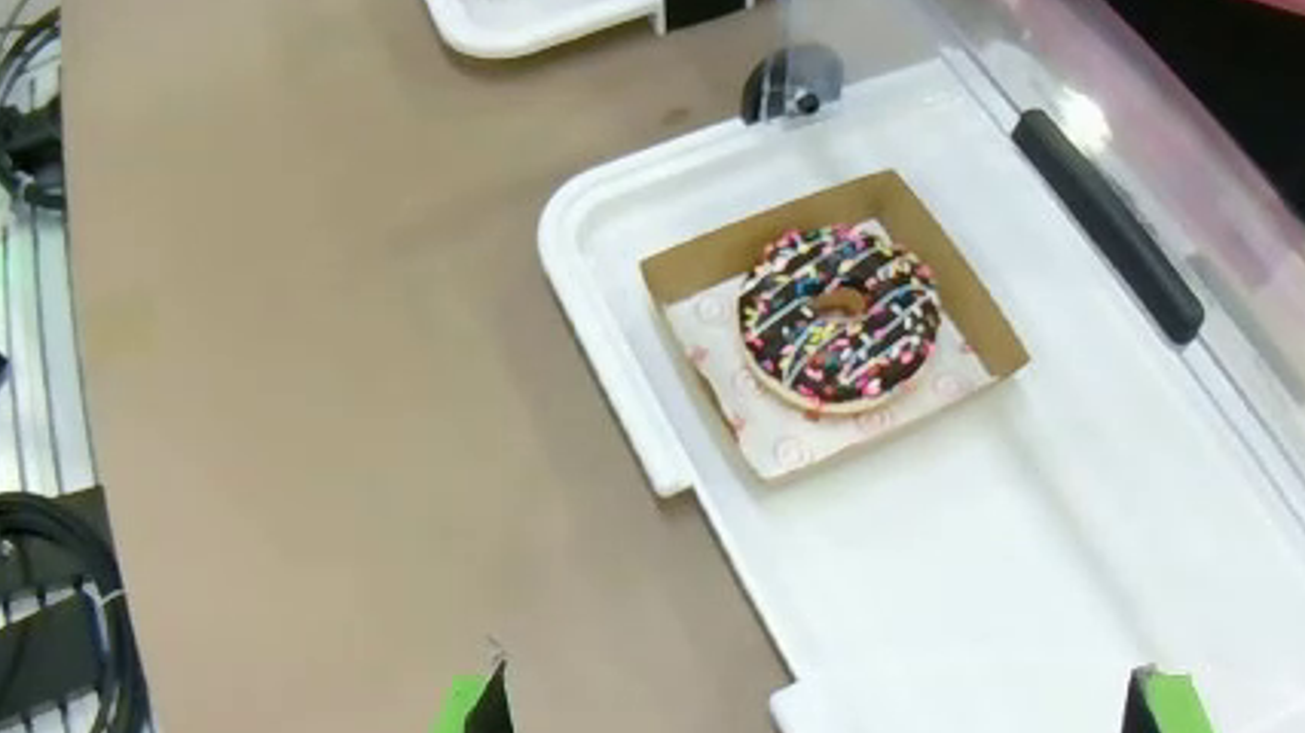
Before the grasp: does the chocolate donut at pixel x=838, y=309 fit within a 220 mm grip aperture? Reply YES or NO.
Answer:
YES.
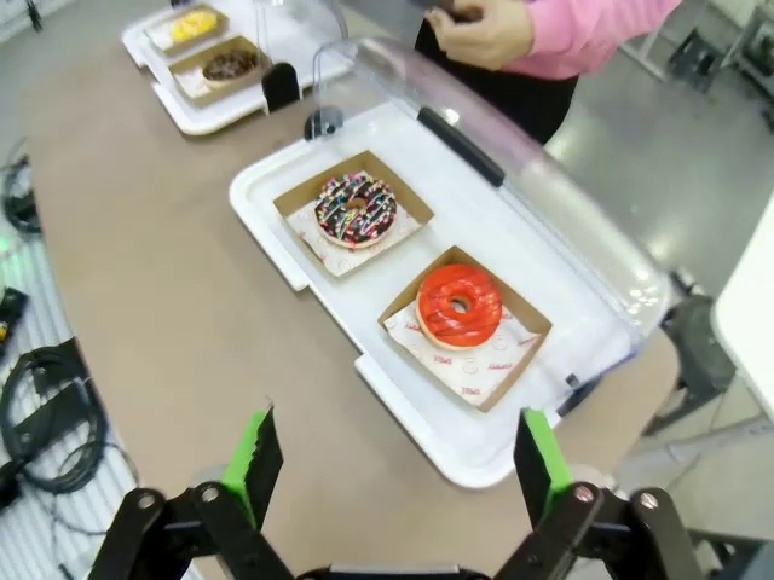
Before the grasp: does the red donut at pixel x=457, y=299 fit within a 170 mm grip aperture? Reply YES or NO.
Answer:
YES.
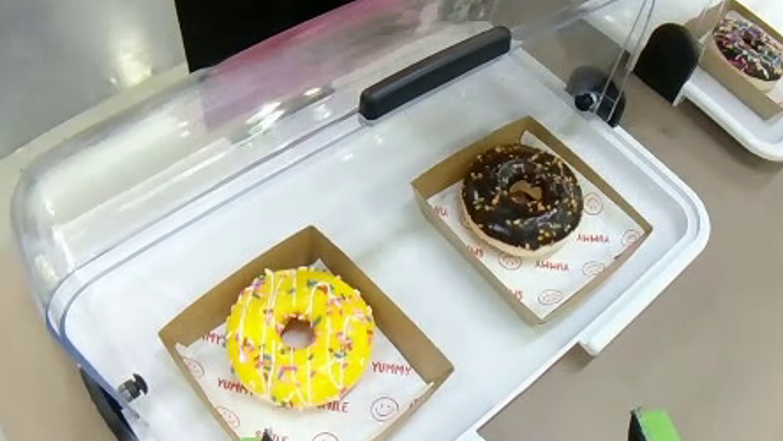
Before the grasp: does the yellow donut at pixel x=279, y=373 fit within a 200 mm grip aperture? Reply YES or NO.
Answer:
YES.
